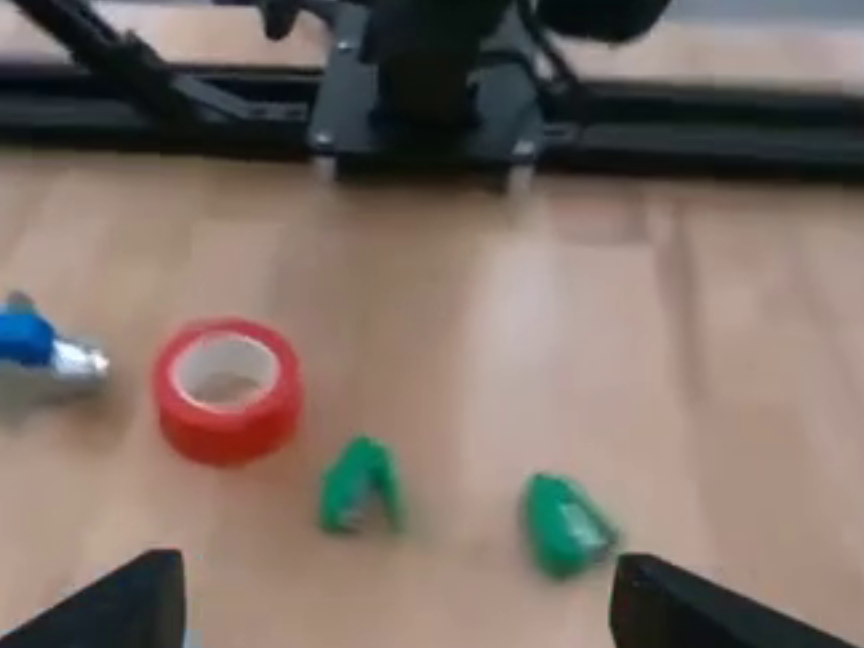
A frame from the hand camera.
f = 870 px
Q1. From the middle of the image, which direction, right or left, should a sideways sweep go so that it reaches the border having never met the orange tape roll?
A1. Right

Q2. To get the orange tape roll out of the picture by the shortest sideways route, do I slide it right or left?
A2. Left

